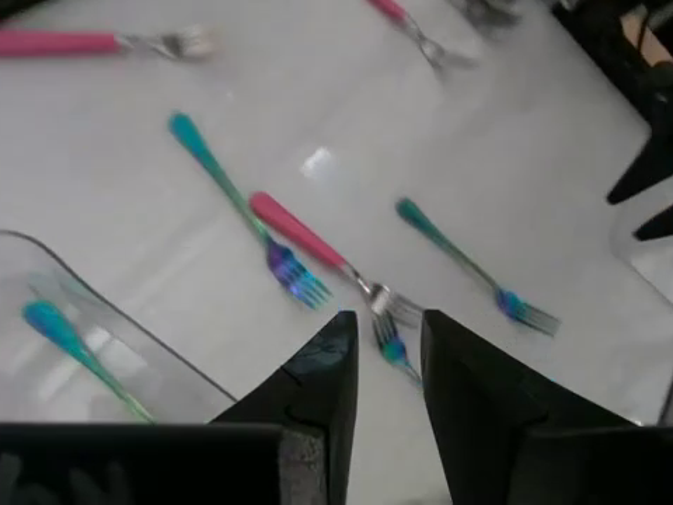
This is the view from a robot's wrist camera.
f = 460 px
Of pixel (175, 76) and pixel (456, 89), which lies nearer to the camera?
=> It looks like pixel (175, 76) is nearer.
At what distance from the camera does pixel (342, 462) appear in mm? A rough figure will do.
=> I'd say 79 mm.
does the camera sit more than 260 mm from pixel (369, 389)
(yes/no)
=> Yes
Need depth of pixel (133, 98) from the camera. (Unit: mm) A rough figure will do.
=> Pixel (133, 98) sits about 379 mm away.
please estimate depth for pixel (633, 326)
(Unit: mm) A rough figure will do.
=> It's roughly 533 mm from the lens.
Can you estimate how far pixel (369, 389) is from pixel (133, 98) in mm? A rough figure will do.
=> Straight line: 314 mm.
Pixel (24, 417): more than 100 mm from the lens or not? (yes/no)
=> Yes
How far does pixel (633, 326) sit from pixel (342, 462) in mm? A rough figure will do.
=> approx 578 mm
